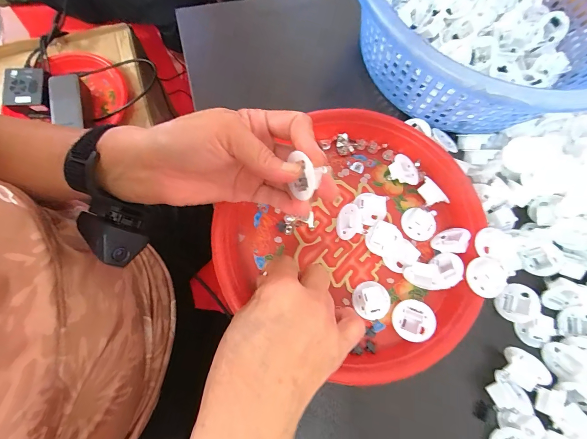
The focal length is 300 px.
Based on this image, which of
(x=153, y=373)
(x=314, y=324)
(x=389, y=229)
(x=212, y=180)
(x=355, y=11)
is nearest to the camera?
(x=314, y=324)

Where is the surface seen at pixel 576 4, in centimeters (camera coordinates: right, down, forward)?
(30.5, -23.2, 32.0)

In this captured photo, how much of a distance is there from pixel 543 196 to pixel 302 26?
33.9cm

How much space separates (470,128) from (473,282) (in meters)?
0.15

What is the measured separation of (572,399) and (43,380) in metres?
0.41

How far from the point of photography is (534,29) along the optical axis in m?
0.31

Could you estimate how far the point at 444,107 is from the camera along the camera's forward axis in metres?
0.27

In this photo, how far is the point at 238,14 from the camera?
38.1 cm

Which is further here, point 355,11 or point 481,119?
point 355,11

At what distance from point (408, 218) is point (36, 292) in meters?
0.31

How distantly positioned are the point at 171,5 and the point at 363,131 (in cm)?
63.8

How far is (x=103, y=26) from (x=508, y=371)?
0.92m

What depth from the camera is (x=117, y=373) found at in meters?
0.26

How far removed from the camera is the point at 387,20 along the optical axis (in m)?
0.23

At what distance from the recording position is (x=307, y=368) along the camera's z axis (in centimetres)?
17.1

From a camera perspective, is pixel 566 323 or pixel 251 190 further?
pixel 566 323

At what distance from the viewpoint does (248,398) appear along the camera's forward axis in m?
0.16

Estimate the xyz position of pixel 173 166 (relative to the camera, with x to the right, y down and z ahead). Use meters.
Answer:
(-0.079, -0.035, 0.196)

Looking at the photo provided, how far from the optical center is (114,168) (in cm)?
20.8

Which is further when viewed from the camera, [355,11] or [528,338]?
[355,11]

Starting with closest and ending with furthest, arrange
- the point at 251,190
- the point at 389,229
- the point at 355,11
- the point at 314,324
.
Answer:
the point at 314,324
the point at 251,190
the point at 389,229
the point at 355,11

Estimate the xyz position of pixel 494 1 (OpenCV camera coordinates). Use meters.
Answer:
(0.219, -0.237, 0.323)

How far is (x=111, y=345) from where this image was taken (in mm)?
259
